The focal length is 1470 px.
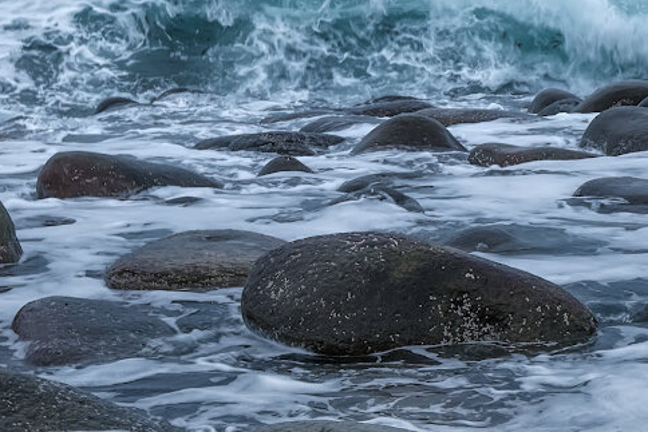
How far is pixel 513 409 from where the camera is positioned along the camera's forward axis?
376 centimetres

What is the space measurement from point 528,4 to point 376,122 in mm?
7124

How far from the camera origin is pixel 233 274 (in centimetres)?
521

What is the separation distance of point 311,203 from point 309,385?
318cm

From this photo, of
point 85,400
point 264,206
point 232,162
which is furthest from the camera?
point 232,162

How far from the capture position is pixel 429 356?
14.0ft

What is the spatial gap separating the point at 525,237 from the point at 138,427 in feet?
9.28

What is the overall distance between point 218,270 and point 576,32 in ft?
39.7

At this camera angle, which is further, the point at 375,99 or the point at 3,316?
the point at 375,99

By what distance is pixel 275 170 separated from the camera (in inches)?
322

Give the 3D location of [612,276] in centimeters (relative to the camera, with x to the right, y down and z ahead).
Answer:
(106, 22, 534)

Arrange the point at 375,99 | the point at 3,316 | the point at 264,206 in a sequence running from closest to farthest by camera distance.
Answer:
1. the point at 3,316
2. the point at 264,206
3. the point at 375,99

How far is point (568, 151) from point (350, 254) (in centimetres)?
404

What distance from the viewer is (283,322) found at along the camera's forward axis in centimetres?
451

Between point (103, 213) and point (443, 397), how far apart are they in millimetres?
3318

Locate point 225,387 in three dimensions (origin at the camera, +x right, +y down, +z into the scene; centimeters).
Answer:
(-27, 47, 406)

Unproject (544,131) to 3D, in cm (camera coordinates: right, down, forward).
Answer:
(152, -59, 1007)

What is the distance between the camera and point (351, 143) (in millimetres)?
9437

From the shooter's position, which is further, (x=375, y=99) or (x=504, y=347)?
(x=375, y=99)

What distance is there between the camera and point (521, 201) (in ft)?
23.0

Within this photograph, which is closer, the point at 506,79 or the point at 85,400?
the point at 85,400

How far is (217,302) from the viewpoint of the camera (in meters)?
4.96

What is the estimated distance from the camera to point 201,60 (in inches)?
629
